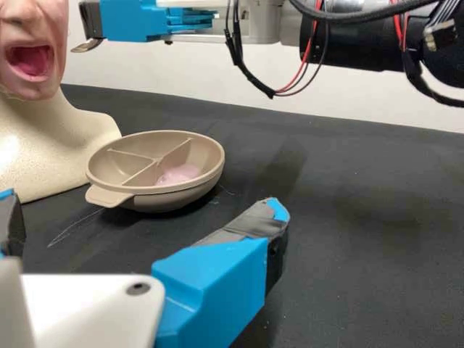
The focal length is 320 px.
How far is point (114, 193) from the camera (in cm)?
33.8
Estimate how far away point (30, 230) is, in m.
0.363
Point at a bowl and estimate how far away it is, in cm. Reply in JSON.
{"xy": [108, 175], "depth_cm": 42.3}
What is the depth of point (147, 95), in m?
0.747
